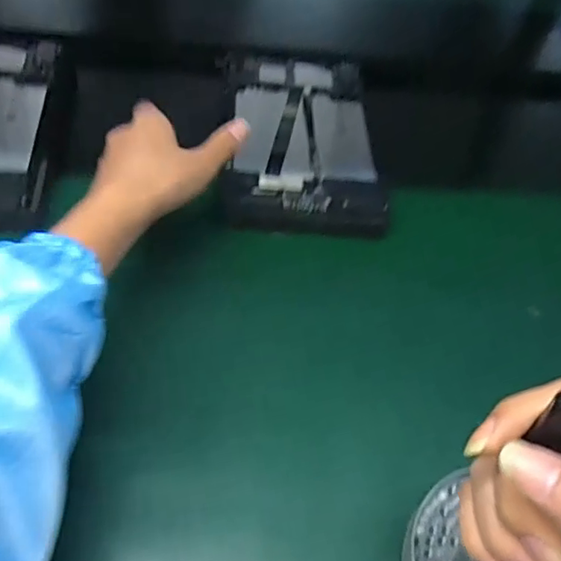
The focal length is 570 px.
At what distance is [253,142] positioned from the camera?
53.0 centimetres

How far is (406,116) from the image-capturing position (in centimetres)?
90.3

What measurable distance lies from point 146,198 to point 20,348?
14.3cm

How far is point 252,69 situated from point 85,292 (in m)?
0.414

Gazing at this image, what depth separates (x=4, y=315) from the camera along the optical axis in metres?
0.227

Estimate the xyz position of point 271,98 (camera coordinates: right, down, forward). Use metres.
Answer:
(-0.009, -0.187, 0.582)

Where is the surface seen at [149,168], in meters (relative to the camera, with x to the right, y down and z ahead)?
(-0.084, -0.072, 0.361)

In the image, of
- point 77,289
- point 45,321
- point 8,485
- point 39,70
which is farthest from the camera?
point 39,70

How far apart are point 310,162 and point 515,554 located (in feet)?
1.248

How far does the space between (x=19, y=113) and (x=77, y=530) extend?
1.200 ft

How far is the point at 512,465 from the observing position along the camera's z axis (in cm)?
19.4

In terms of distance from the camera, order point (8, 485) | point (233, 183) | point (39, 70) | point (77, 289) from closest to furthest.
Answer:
point (8, 485)
point (77, 289)
point (233, 183)
point (39, 70)

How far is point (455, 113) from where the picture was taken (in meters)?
0.930

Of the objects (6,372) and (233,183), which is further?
(233,183)

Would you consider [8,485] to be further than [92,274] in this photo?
No

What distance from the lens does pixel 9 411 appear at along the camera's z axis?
217mm

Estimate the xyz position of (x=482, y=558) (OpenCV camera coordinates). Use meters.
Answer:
(0.081, 0.112, 0.228)

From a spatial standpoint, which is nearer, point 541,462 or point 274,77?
point 541,462

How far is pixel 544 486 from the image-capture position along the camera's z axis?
0.188 meters

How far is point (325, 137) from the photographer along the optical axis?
55.2cm

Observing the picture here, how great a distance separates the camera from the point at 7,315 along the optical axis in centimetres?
22.7

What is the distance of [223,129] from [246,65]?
0.212 m
